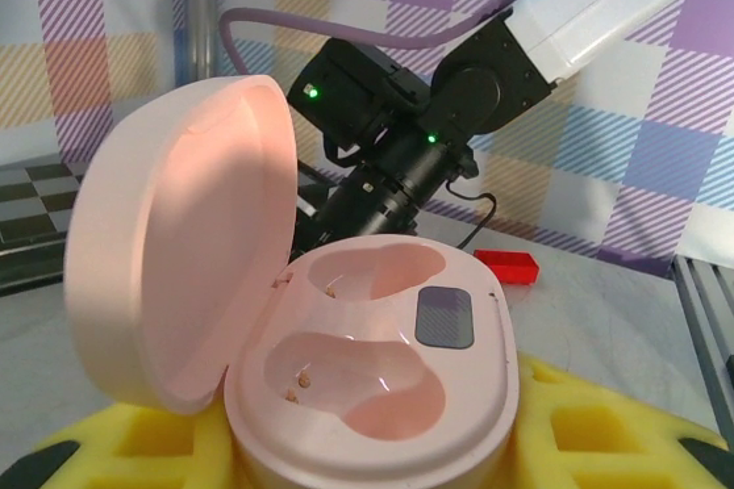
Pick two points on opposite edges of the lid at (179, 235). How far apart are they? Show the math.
Actual size ≈ 4.3 cm
Opposite edges: (147, 403), (210, 79)
Apparent size = √((210 - 147)² + (403 - 79)²) = 330 px
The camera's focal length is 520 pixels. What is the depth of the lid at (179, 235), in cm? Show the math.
Distance = focal length · actual size / apparent size = 520 · 4.3 / 330 = 6.8 cm
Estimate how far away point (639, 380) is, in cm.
43.6
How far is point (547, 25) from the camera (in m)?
0.298
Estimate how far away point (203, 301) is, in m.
0.079
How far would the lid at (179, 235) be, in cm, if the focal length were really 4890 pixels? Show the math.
Distance = focal length · actual size / apparent size = 4890 · 4.3 / 330 = 63.7 cm
